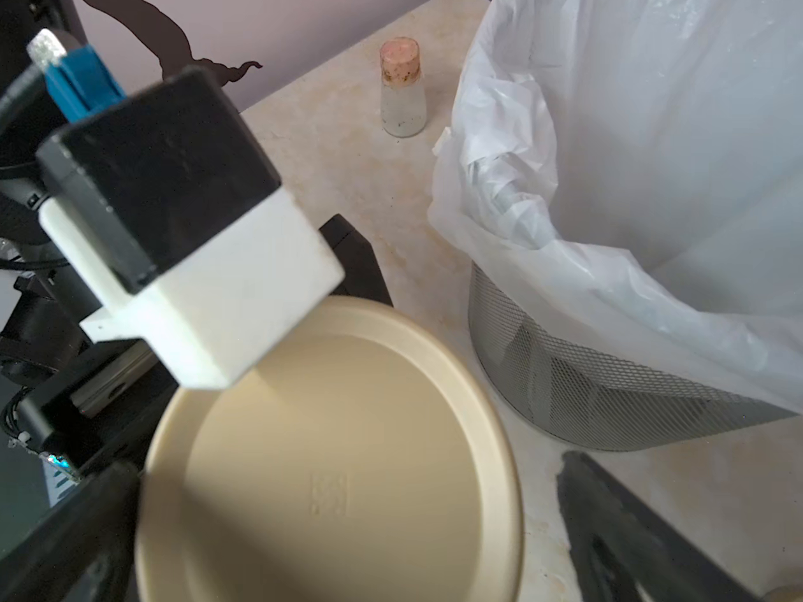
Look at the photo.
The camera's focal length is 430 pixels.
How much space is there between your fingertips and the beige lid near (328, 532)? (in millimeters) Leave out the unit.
10
